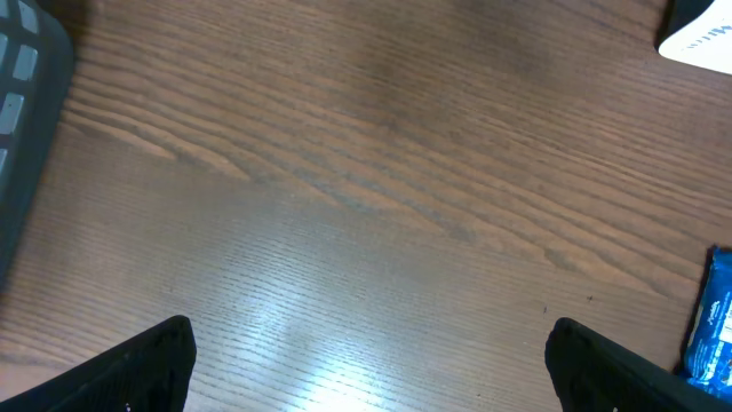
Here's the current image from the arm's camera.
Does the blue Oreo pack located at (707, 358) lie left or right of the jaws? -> The blue Oreo pack located at (707, 358)? right.
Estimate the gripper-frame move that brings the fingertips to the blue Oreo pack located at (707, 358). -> The gripper should go 266 mm to the right, 162 mm down and 138 mm forward.
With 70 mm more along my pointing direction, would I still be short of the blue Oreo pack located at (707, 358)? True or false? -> True.
